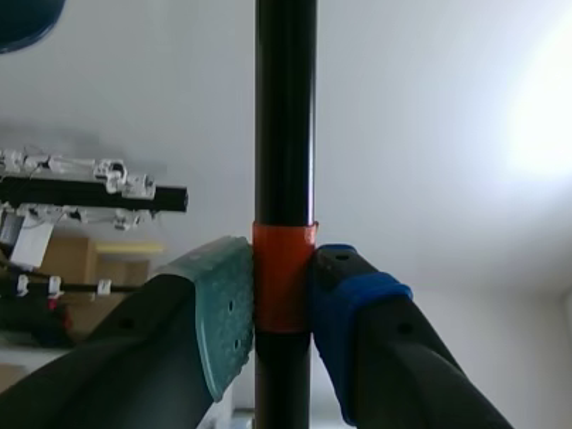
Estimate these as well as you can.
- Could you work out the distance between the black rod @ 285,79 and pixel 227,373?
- 0.06 meters
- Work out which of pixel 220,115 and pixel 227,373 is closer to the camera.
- pixel 227,373
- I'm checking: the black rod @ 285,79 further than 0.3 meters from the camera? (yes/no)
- no
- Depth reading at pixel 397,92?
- 1.63 meters
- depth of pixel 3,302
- 1.95 meters
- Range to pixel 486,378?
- 2.52 meters
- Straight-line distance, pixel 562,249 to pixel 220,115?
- 1.62 meters
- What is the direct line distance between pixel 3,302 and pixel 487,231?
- 1.83 meters
